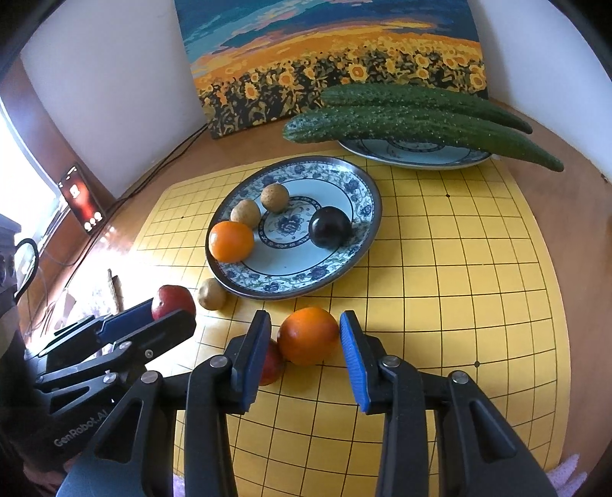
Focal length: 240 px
farther from lens, the smaller red fruit at column 272, row 363 or the small brown fruit at column 212, row 293	the small brown fruit
farther from lens, the dark plum at column 329, row 226 or the sunflower painting at column 336, row 65	the sunflower painting
farther from lens, the orange at column 307, row 337 or the blue patterned plate at column 344, row 263	the blue patterned plate
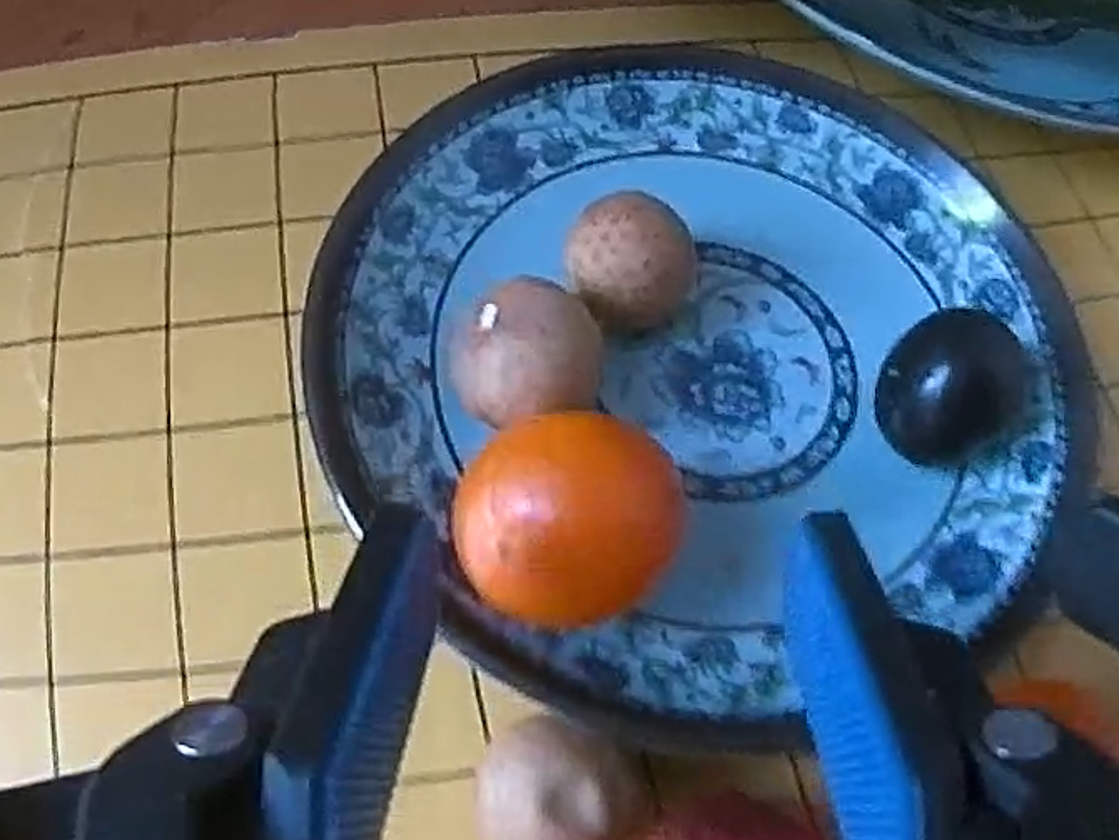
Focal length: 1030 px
farther from lens, the blue patterned plate at column 966, row 202 or the brown fruit at column 556, row 795	the blue patterned plate
